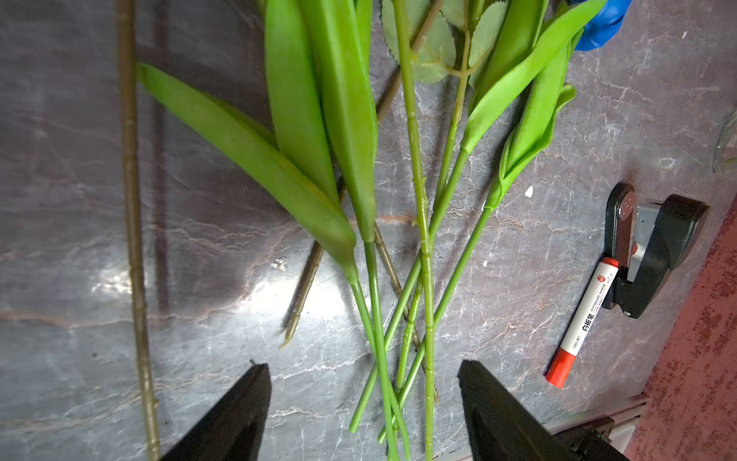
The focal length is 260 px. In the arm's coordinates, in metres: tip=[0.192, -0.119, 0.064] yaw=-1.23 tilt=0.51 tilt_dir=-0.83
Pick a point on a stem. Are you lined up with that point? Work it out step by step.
Stem: pixel (129, 178)
Going straight down, the gripper lands at: (319, 300)
Gap right in the picture ≈ -0.068 m
Gap up in the picture ≈ 0.066 m
Picture right, in the arm's axes = (cos(yaw), sin(yaw)) = (cos(-1.23), sin(-1.23)) = (0.334, -0.942)
Picture up, in the arm's axes = (-sin(yaw), cos(yaw)) = (0.942, 0.334)
Move = gap right × picture right + gap up × picture up = -0.068 × (0.334, -0.942) + 0.066 × (0.942, 0.334) = (0.039, 0.086) m
New position = tip + move = (0.192, -0.119) + (0.039, 0.086) = (0.231, -0.033) m
Length of the move = √(0.039² + 0.086²) = 0.094 m
Lined up (within 0.02 m)? 0.094 ≥ 0.02, so no
